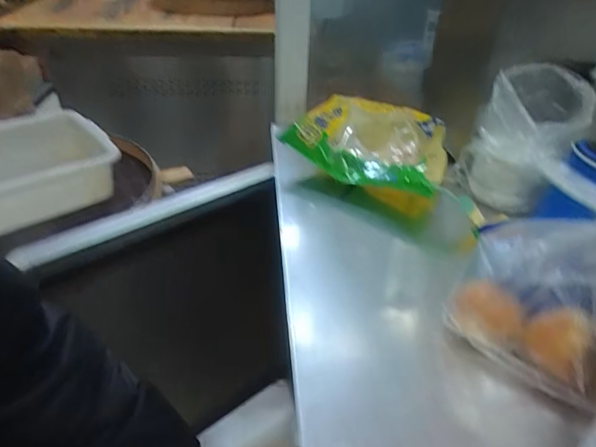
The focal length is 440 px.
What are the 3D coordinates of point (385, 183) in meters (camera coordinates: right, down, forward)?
(0.115, -0.052, 0.576)

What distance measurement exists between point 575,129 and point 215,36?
1.068m

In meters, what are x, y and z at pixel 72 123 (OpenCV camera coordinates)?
(-0.468, -0.208, 0.941)

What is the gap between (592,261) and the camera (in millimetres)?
316

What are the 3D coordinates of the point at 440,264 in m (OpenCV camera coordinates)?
(0.227, 0.066, 0.702)

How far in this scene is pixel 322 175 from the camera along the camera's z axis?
63.6 centimetres

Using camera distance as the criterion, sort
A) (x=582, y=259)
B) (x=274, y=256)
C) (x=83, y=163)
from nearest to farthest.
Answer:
(x=582, y=259) < (x=274, y=256) < (x=83, y=163)

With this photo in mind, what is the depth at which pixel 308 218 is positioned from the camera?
68.0cm

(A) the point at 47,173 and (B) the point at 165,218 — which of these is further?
(A) the point at 47,173

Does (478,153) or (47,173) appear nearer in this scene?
(478,153)

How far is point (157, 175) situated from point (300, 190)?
1.390 ft

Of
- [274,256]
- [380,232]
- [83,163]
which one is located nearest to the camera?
[380,232]

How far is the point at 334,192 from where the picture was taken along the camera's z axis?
63.3 centimetres

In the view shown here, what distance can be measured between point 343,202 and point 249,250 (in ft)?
0.617

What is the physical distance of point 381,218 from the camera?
0.653m

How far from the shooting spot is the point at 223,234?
0.723m

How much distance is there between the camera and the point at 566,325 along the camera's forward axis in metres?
0.339

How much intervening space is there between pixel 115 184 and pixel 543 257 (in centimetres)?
80.5

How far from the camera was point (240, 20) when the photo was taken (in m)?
1.408

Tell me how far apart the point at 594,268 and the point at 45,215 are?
92.0 cm

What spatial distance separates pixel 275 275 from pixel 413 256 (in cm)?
23.8

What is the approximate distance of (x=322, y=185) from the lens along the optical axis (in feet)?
2.075

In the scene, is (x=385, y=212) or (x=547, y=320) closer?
(x=547, y=320)
